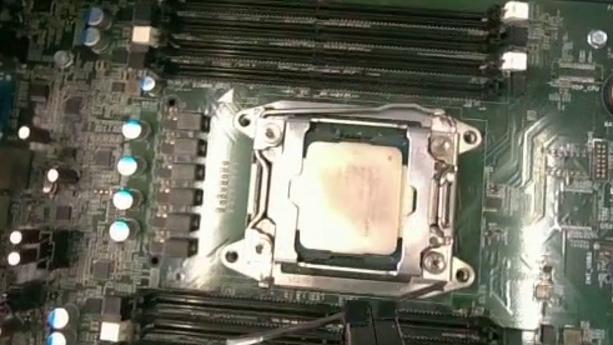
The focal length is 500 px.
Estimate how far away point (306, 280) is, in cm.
19.9
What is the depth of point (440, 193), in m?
0.197
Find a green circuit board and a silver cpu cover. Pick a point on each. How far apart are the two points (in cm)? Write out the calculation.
Green circuit board: at (571, 186), depth ≈ 20.3 cm
Silver cpu cover: at (351, 215), depth ≈ 19.5 cm
Offset across the image ≈ 9.1 cm
Depth offset = 20.3 − 19.5 = 0.8 cm
Straight-line distance = √(offset across the image² + depth offset²) = √(9.1² + 0.8²) = 9.1 cm
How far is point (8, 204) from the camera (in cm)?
20.4
